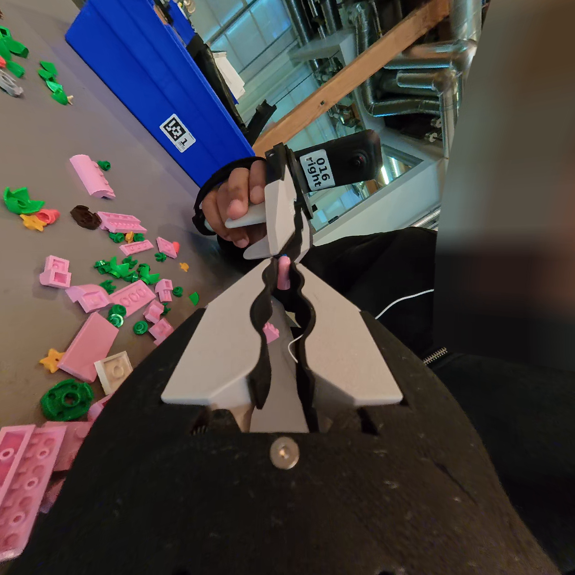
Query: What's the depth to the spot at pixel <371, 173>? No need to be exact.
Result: Approximately 25 centimetres
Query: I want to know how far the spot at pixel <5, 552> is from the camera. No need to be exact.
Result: Approximately 6 centimetres
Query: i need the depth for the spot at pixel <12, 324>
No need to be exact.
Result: Approximately 10 centimetres
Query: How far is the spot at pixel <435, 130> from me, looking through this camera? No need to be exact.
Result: Approximately 303 centimetres
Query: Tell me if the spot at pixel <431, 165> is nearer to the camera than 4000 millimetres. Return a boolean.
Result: True
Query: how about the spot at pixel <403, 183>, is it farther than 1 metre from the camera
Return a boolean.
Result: True
